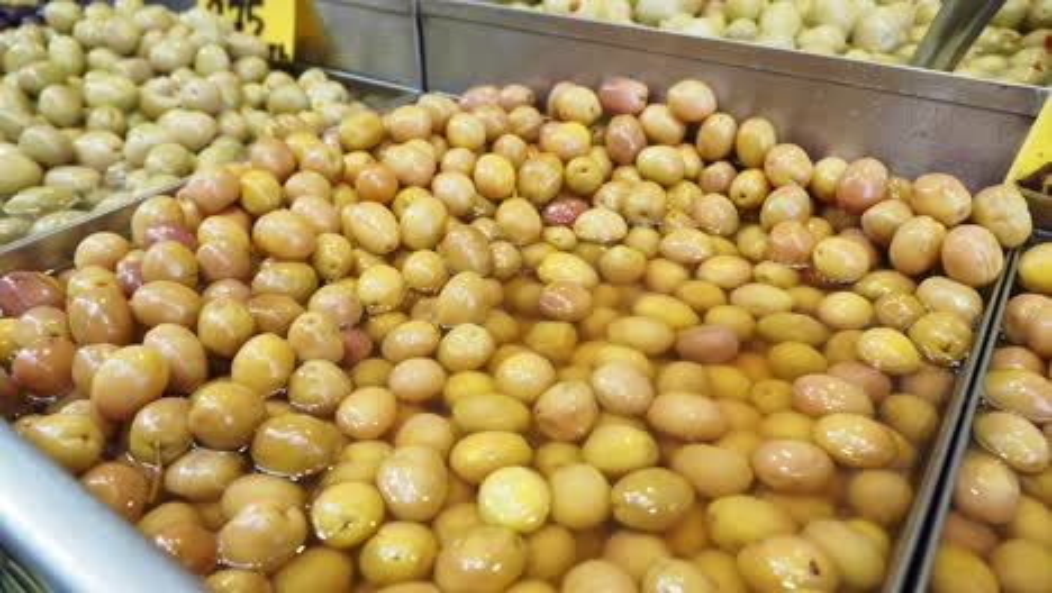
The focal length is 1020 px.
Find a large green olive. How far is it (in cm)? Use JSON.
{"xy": [66, 439], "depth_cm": 27.8}
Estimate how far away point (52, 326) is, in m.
0.322
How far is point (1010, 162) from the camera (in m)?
0.379
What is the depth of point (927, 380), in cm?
32.4
